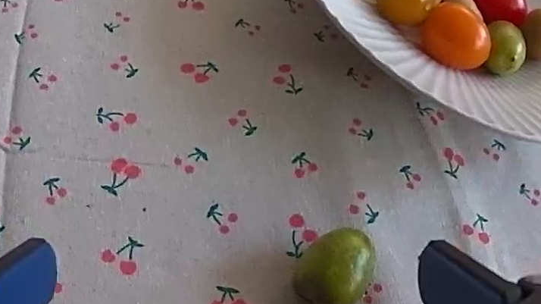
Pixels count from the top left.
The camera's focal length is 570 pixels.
Is the green fruit at (x=334, y=271) wider than 0.022 m across?
(a) Yes
(b) No
a
Given the green fruit at (x=334, y=271), is the orange tomato at (x=456, y=38) down or up from it in the picture?
(a) down
(b) up
b
Relative to the green fruit at (x=334, y=271), is the orange tomato at (x=456, y=38) on the left or the right in the image?
(a) right
(b) left
a
